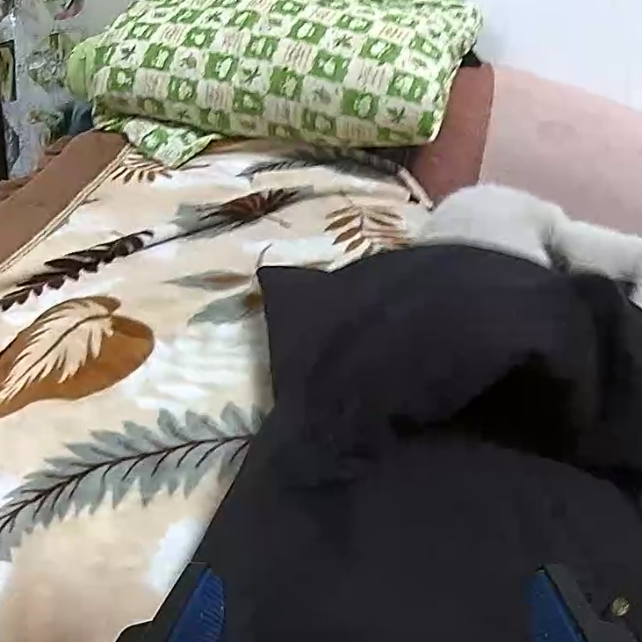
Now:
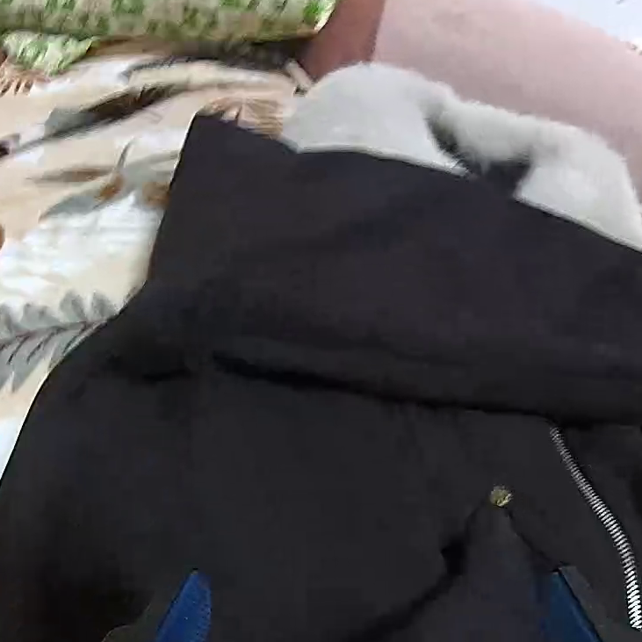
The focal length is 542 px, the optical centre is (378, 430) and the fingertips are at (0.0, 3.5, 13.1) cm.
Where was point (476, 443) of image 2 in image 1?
[580, 539]
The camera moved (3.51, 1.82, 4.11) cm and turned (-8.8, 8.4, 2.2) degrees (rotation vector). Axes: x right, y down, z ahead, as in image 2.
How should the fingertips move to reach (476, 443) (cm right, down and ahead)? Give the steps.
In image 1: (580, 539)
Lens distortion: too large to triangulate
Depth by eye ~ 25.5 cm
Right of the camera = (x - centre x) * depth / focal length = (476 - 378) * 25.5 / 542 = 4.6 cm
Down from the camera = (y - centre y) * depth / focal length = (443 - 430) * 25.5 / 542 = 0.6 cm
From the fingertips = (right, down, depth) - fingertips = (4.6, 0.6, 25.5) - (0.0, 3.5, 13.1) = (4.6, -2.9, 12.4) cm
Between the fingers? no
